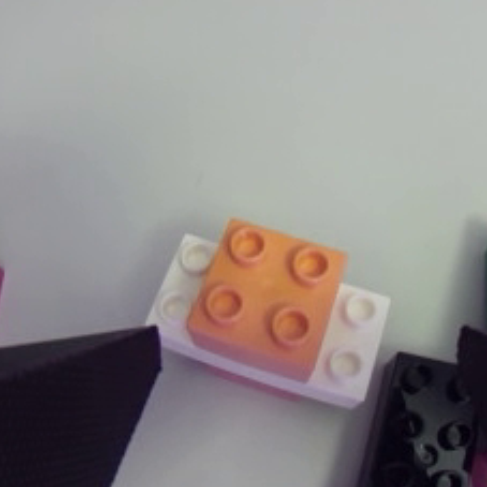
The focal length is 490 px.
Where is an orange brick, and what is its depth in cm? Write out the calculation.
Pixel: (271, 288)
Endpoints: (245, 361), (285, 236)
Span in the image = √((285 − 245)² + (361 − 236)²) = 131 px
Actual span ≈ 3.2 cm
Distance from the camera = focal length × actual span / span in the image = 490 × 3.2 / 131 = 12.0 cm
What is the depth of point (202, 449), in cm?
14.5
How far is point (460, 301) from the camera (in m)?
0.178
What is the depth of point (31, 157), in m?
0.197
